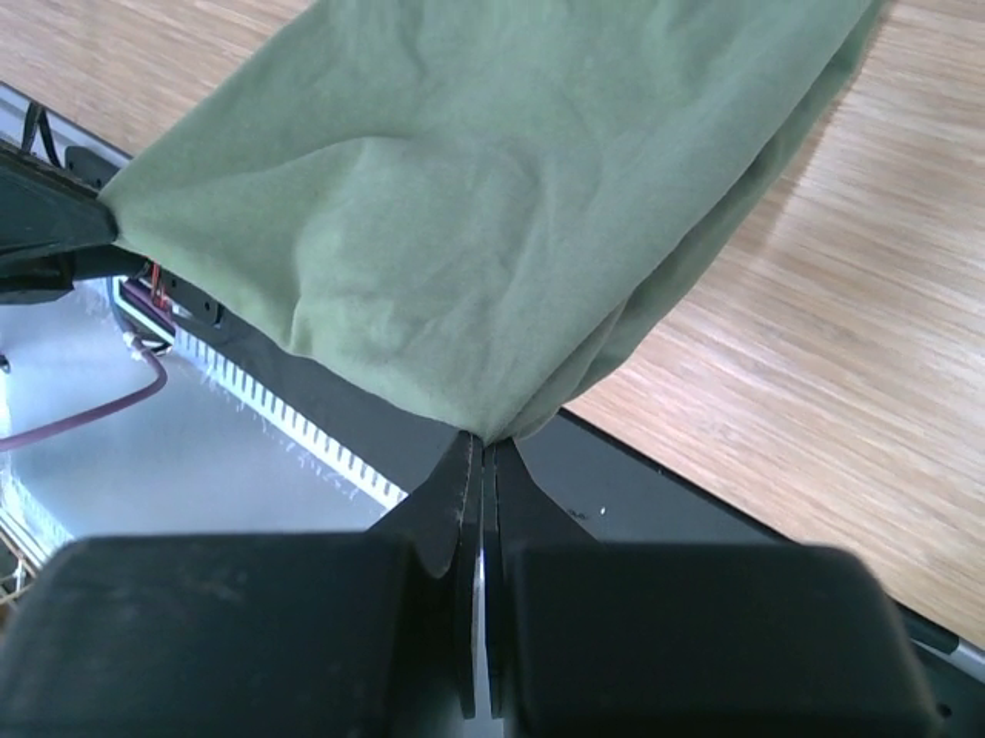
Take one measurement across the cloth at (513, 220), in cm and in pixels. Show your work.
Real span ≈ 23.5 cm
Opposite edges: (117, 220), (739, 220)
Span in pixels = 739 − 117 = 622 px
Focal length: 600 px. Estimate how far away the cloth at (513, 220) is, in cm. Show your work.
Distance from the camera = focal length × real span ÷ span in pixels = 600 × 23.5 ÷ 622 = 22.7 cm
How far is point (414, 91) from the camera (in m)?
0.254
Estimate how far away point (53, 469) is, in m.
0.678
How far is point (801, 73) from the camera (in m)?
0.210
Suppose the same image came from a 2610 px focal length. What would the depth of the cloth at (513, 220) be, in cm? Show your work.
Distance from the camera = focal length × real span ÷ span in pixels = 2610 × 23.5 ÷ 622 = 98.6 cm
